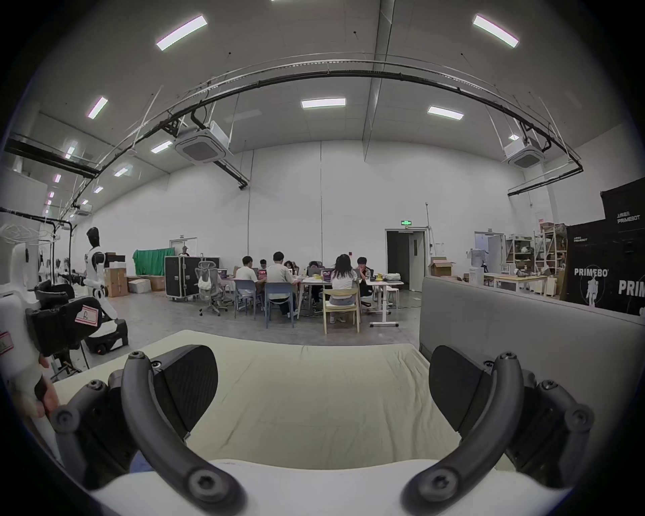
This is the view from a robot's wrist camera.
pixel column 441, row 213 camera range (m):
5.93
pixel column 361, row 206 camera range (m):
6.15
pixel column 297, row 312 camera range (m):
3.65
